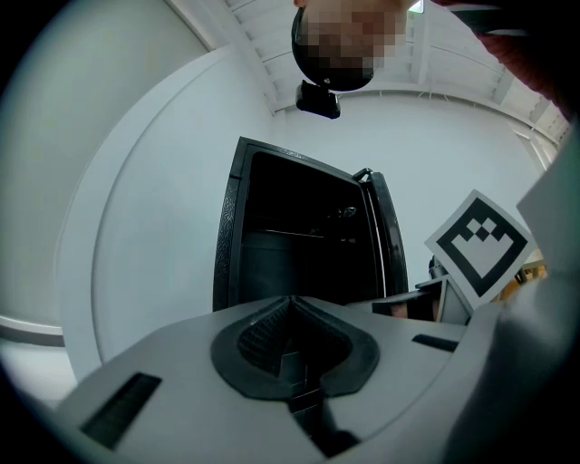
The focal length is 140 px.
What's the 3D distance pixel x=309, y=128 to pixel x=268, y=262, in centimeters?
roughly 156.9 centimeters
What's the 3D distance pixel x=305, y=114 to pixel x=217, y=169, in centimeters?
roughly 153.8 centimeters
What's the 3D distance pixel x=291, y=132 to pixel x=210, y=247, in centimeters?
roughly 154.4 centimeters
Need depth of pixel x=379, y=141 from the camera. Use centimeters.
roughly 103.8 centimeters
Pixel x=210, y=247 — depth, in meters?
roughly 0.588 meters
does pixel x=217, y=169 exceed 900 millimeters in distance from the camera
no
